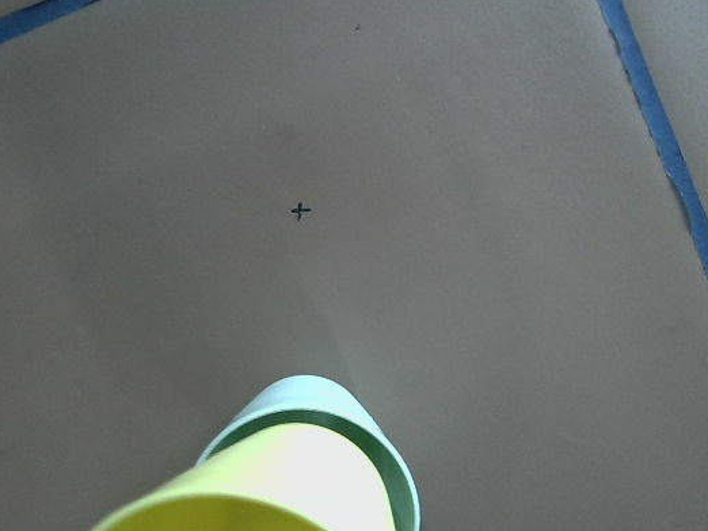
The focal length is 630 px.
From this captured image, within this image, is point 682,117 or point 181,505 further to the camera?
point 682,117

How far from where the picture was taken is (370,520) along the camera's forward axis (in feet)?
0.483

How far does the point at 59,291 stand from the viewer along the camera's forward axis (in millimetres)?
275

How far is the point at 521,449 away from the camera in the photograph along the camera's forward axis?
0.294 m

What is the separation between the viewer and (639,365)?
0.295 metres

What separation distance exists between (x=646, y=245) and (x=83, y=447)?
272mm

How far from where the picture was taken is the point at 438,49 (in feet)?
0.915

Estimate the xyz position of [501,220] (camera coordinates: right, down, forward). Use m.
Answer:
(0.067, -0.021, 0.286)

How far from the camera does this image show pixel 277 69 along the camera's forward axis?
275 mm

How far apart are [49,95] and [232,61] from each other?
8.1 cm

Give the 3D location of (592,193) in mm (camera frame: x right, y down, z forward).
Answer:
(108, -33, 288)

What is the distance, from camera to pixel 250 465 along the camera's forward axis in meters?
0.149

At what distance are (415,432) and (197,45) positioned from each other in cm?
19.9

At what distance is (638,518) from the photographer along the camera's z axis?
301mm

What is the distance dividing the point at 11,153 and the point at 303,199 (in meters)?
0.128

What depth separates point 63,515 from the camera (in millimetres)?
282

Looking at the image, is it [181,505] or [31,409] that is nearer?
[181,505]

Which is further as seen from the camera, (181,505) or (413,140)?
(413,140)

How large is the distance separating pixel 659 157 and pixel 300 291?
0.574 feet

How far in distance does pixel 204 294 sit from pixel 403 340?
9.2 centimetres

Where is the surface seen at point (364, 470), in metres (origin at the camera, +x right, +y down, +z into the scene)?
(0.003, 0.057, 0.173)
